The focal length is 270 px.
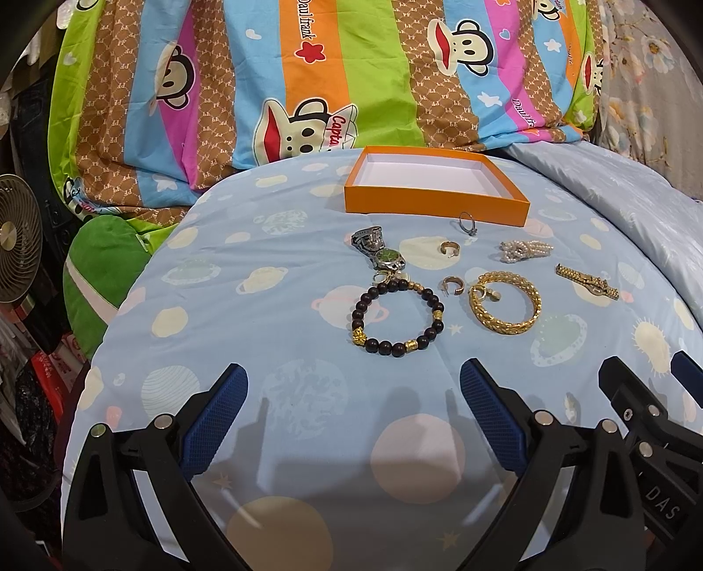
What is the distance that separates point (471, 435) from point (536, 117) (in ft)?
2.53

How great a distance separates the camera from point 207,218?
1.044 ft

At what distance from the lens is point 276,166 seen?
46.1 centimetres

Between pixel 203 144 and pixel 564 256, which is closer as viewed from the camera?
pixel 564 256

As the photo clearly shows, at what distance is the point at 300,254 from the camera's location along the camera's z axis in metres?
0.24

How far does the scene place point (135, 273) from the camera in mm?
374

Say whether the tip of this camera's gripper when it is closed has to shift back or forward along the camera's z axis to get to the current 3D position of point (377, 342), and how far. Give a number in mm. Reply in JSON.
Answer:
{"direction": "forward", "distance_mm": 28}

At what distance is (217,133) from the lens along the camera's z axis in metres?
0.47

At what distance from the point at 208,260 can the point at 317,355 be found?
166 millimetres

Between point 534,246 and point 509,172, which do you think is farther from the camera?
point 509,172

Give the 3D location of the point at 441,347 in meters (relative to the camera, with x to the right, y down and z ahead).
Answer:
(0.055, 0.038, 0.158)

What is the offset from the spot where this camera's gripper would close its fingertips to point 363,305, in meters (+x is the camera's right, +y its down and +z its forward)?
(0.008, -0.021, 0.052)

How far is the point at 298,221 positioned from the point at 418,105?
0.43 metres

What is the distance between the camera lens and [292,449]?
117 mm

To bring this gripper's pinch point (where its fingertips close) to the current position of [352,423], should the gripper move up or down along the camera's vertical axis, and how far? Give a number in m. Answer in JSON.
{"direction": "down", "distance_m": 0.037}

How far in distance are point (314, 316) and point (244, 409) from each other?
0.08 m

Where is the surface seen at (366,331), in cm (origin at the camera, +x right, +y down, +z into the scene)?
(1.0, 3.0, 17.2)

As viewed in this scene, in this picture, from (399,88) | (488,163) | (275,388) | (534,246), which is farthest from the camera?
(399,88)

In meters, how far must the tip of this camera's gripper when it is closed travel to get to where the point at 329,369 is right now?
0.03

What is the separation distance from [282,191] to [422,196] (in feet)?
0.65

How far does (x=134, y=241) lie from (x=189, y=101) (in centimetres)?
36.1

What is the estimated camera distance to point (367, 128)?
0.50 m

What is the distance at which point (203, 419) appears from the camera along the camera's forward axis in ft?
0.23

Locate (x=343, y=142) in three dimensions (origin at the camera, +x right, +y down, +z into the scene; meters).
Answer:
(-0.015, -0.293, 0.499)

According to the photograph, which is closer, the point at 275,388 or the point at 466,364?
the point at 466,364

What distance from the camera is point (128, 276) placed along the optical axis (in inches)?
14.18

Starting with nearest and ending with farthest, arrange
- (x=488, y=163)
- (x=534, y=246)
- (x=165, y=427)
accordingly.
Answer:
(x=165, y=427)
(x=534, y=246)
(x=488, y=163)
